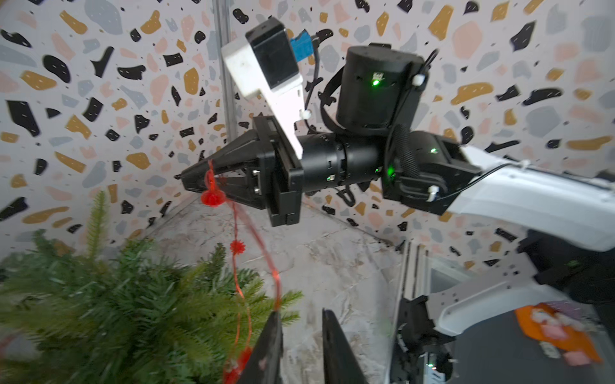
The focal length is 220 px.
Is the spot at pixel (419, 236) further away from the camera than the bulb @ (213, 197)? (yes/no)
yes

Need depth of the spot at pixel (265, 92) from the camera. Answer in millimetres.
152 millimetres

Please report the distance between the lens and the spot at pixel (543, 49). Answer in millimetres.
415 millimetres

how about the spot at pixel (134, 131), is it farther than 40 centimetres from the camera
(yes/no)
yes

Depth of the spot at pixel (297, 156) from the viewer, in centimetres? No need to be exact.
19 centimetres

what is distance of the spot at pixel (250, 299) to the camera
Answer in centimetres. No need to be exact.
29 centimetres

